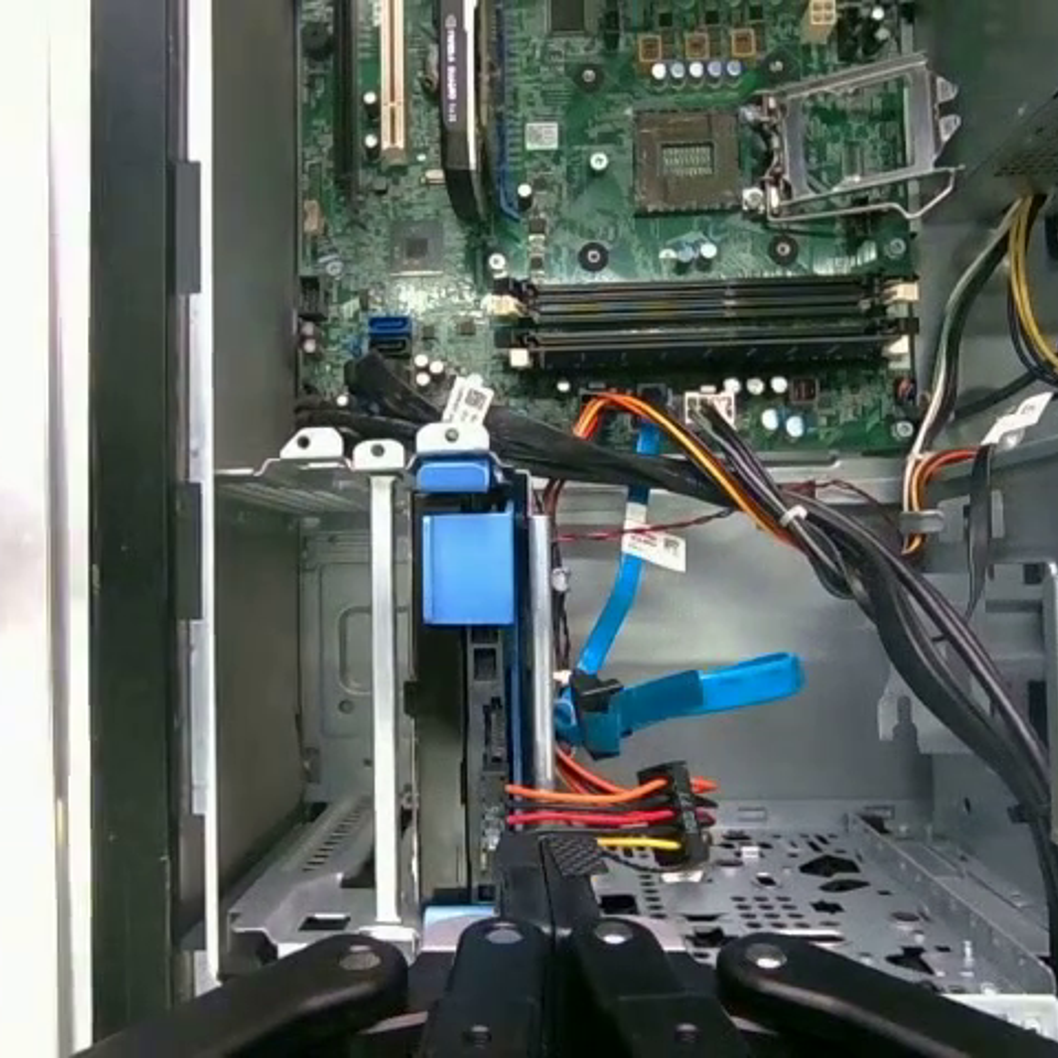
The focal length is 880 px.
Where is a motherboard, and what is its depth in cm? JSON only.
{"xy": [547, 188], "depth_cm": 35.2}
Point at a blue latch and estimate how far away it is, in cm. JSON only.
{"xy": [611, 710], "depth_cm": 25.3}
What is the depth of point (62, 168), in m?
0.387
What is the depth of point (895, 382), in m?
0.335
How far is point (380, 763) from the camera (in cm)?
21.0
